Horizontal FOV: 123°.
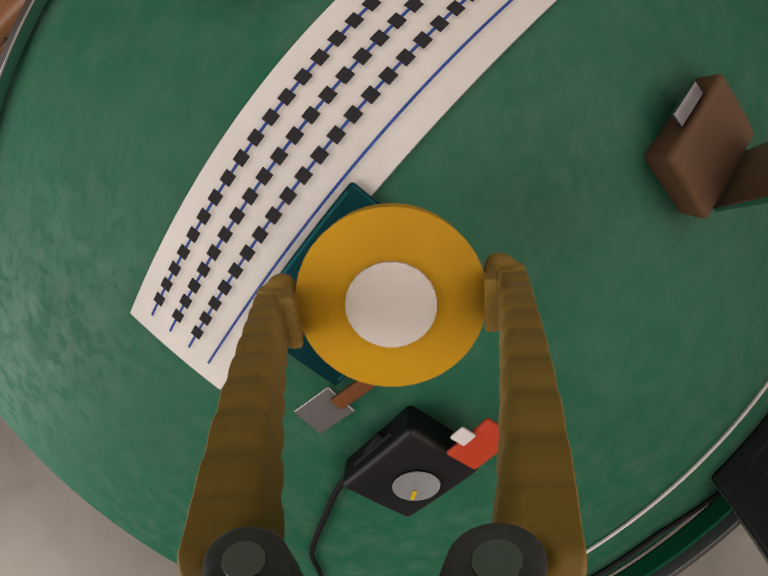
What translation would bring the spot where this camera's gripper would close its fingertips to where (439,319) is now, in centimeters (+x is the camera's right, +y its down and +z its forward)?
(3.0, 1.7, -1.3)

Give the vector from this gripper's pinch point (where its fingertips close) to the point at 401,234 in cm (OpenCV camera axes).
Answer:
(0.5, -3.4, -3.0)

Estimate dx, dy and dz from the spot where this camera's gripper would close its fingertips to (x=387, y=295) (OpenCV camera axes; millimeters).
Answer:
(-3, 1, -20)

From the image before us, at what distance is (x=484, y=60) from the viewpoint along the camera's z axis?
267 mm

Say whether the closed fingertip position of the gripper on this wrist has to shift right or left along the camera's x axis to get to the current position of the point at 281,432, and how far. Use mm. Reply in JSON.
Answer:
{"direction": "left", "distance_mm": 42}

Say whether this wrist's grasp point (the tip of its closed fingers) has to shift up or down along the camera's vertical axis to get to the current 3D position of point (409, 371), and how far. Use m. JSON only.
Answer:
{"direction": "down", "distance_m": 0.053}

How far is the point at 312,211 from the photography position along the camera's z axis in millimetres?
318

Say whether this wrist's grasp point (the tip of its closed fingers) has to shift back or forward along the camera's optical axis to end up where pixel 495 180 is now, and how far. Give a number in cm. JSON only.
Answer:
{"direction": "forward", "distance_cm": 7.2}

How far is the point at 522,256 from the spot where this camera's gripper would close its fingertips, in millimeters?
164

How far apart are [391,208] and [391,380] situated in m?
0.114

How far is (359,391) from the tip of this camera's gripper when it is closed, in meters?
0.180

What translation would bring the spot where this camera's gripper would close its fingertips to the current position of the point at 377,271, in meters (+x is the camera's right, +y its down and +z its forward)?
(-0.009, -0.013, -0.024)

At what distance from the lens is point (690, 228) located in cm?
30.6

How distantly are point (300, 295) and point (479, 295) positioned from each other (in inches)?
4.36

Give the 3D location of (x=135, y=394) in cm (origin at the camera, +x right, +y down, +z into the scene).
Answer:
(-35.4, 15.2, 40.8)

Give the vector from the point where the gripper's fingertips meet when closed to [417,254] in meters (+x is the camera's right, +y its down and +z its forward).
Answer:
(0.015, -0.023, -0.026)

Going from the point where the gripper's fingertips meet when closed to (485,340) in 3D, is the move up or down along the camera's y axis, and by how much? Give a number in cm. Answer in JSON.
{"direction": "down", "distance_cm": 5.1}

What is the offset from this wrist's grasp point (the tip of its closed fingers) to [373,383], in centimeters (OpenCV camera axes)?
(-1.2, 6.2, 0.4)

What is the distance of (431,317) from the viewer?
0.218 metres

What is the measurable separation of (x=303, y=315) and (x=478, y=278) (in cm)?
11.1
